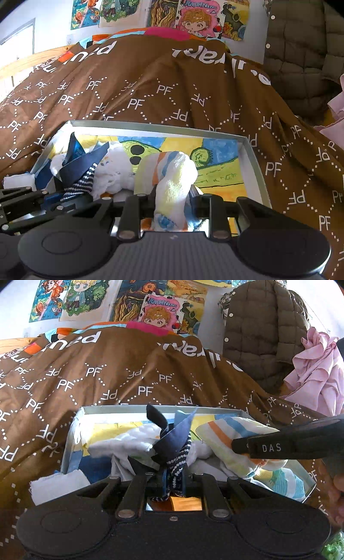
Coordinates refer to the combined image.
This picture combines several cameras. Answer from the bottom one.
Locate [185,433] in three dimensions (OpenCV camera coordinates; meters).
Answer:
(0.010, 0.004, 0.141)

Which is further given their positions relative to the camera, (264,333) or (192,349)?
(264,333)

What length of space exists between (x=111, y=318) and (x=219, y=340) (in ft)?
2.189

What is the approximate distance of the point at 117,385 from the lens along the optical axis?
309 mm

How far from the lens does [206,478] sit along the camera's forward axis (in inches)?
3.79

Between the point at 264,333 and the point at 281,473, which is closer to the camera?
the point at 281,473

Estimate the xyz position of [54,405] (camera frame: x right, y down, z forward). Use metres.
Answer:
(-0.197, -0.038, 0.210)

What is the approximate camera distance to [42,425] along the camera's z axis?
17.8 centimetres

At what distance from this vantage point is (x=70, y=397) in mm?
242

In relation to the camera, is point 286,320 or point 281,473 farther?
point 286,320

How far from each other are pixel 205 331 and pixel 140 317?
40.3cm

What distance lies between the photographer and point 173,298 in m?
0.690

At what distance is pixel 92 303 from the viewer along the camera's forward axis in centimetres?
58.4

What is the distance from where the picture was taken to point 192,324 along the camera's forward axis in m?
0.800

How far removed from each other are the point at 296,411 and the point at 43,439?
1.682 ft

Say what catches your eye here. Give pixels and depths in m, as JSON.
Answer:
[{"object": "navy cloth", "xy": [176, 439], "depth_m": 0.136}]

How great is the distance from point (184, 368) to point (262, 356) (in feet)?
1.303

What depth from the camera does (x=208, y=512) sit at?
0.061 metres
